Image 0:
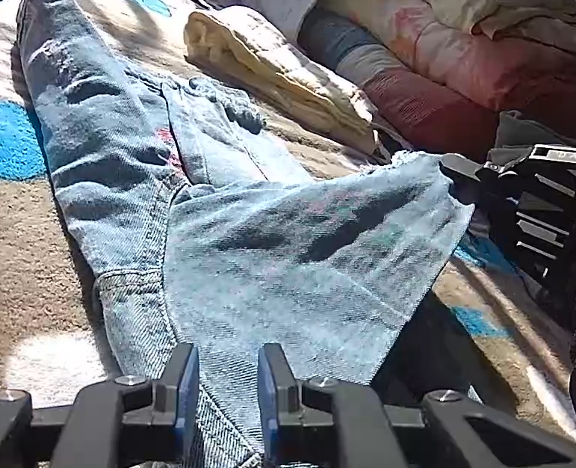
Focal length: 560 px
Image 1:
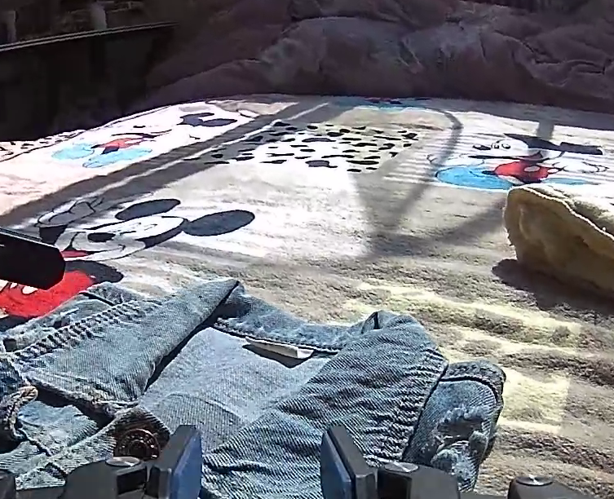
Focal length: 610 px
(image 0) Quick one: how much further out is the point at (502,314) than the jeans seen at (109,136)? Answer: 245 millimetres
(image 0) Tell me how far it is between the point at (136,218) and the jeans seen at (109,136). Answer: 51 millimetres
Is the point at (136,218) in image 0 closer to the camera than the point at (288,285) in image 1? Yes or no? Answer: yes
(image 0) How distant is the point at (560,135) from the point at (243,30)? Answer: 531 millimetres
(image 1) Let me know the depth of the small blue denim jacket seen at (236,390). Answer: 255 millimetres
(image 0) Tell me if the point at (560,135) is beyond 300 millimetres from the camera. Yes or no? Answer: yes
